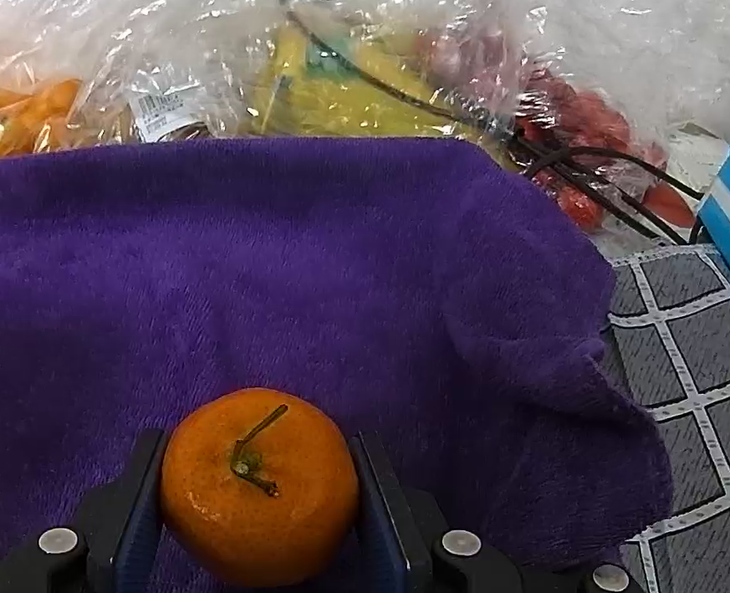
* **depth to the point at x=151, y=297:** 176 millimetres
* **the point at x=531, y=478 compared to the point at x=666, y=233, nearer:** the point at x=531, y=478
* **the point at x=541, y=139 z distance from camera:** 230 millimetres
